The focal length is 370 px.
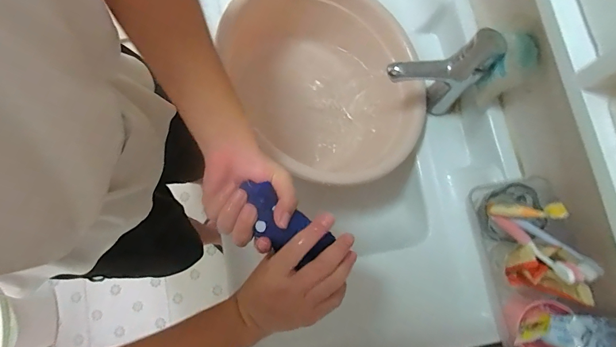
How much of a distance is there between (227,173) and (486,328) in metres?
0.446

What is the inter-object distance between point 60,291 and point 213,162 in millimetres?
1271

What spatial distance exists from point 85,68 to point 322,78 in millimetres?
473

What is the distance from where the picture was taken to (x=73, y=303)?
4.268 feet

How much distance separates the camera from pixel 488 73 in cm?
50.5

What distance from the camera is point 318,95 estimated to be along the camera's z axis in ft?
2.371

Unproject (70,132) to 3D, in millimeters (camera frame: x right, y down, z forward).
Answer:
(-207, -36, 320)

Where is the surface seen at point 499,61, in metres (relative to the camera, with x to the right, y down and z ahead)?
(0.251, -0.148, 0.482)

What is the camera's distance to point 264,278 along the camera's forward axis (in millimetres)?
380

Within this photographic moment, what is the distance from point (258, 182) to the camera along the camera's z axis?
0.398 meters

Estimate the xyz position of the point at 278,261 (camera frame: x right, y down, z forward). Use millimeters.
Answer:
(-30, 91, 377)

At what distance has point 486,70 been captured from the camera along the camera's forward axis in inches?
19.62

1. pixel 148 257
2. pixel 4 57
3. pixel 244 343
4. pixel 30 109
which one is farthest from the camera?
pixel 148 257

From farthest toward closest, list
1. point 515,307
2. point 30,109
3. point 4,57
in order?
point 515,307 > point 30,109 > point 4,57

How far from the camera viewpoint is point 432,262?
1.984 feet

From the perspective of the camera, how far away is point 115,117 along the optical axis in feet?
1.207

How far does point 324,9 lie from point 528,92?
0.364m

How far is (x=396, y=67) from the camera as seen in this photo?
0.534 meters

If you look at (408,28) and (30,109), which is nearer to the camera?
(30,109)

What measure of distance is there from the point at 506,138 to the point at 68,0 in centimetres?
58.1

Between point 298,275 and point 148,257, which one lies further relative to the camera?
point 148,257

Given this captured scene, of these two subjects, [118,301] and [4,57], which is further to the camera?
[118,301]

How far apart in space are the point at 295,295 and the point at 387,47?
1.609 feet
